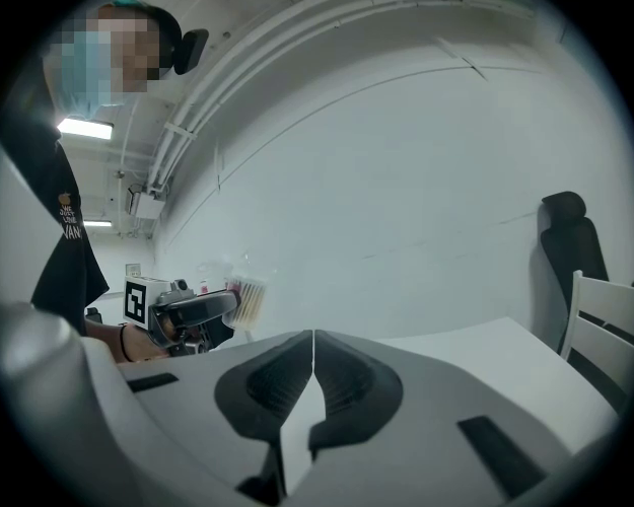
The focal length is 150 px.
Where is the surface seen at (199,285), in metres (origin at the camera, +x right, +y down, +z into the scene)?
(-1.036, 0.280, 1.142)

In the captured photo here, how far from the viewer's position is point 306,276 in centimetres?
93.1

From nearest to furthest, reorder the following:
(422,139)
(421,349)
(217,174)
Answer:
1. (421,349)
2. (422,139)
3. (217,174)

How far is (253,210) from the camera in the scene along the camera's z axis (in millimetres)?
1153

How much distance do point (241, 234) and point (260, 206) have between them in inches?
11.86

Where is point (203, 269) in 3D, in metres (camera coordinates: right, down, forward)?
(-0.977, 0.134, 1.140)

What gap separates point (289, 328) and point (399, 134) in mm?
1389

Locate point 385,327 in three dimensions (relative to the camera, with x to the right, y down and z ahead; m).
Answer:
(0.360, 0.384, 0.716)

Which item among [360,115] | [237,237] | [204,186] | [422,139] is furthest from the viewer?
[204,186]

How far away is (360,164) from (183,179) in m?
2.85

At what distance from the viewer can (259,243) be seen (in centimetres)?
112.2

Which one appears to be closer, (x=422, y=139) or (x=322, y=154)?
(x=422, y=139)

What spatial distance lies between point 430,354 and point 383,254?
1.607ft

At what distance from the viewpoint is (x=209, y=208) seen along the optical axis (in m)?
1.49

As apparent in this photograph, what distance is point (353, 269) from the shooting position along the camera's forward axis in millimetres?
799

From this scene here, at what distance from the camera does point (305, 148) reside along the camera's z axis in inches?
36.57

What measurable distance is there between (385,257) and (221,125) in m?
2.43

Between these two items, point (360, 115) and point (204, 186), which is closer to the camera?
point (360, 115)

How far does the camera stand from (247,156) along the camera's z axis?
1.21 m

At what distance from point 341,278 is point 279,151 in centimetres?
103.2

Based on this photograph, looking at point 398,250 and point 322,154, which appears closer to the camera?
point 398,250

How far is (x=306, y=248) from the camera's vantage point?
93.0 centimetres

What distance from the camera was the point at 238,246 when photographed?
124.0cm
